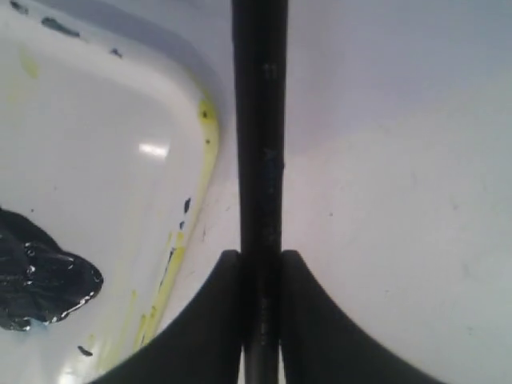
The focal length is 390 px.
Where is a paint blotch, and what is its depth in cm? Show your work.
Pixel: (50, 23)
Endpoints: (42, 18), (79, 37)
Size in the image = √((79 − 42)² + (37 − 18)²) = 42 px
Actual size ≈ 1.3 cm
Distance from the camera = focal length × actual size / size in the image = 390 × 1.3 / 42 = 12.1 cm
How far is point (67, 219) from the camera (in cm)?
18.2
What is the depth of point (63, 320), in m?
0.21
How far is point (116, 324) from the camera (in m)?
0.21
